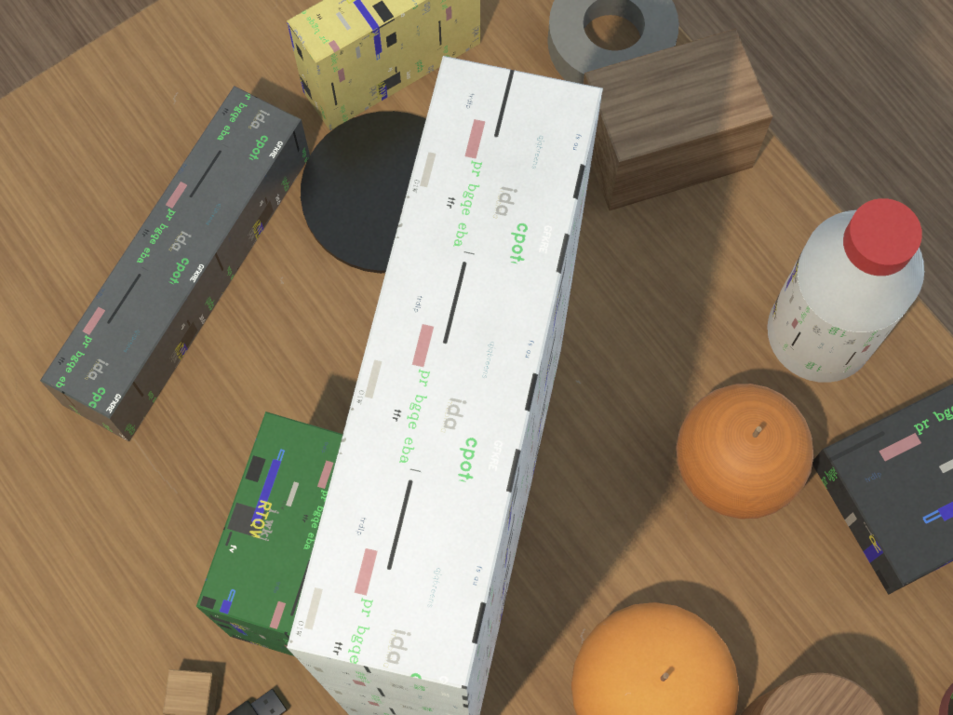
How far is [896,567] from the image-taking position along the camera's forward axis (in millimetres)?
701

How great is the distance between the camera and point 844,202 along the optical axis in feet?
5.492

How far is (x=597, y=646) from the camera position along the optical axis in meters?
0.665

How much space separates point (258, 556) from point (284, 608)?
0.080 feet

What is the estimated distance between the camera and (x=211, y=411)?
75.4cm

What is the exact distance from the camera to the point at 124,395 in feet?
2.335

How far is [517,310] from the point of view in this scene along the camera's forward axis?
0.477 metres

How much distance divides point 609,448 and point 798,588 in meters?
0.111

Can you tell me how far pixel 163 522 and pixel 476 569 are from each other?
12.69 inches

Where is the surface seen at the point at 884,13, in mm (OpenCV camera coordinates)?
(462, -390, 1745)

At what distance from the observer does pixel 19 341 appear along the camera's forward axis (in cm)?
76.5

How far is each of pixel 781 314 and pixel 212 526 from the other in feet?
0.949

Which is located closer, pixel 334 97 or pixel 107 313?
pixel 107 313

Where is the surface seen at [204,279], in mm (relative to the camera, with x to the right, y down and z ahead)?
(-130, -37, 737)

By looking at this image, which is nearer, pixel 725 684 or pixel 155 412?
pixel 725 684

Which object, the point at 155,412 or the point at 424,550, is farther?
the point at 155,412

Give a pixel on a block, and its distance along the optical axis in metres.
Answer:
[677,119], 0.736 metres

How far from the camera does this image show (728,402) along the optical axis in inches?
27.54
